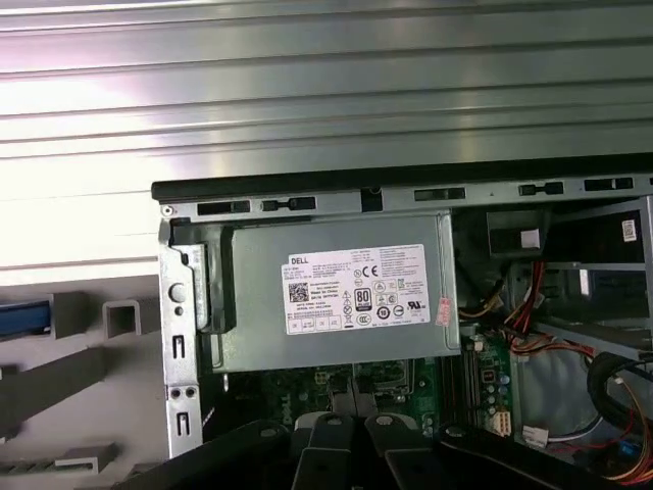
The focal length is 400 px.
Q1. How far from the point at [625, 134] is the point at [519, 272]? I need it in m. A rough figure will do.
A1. 0.18 metres or so.

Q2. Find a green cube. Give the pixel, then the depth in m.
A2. I can't see the green cube here.

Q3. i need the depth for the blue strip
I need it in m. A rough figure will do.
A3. Roughly 0.30 metres.

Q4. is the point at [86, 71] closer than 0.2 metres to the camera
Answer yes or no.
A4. No

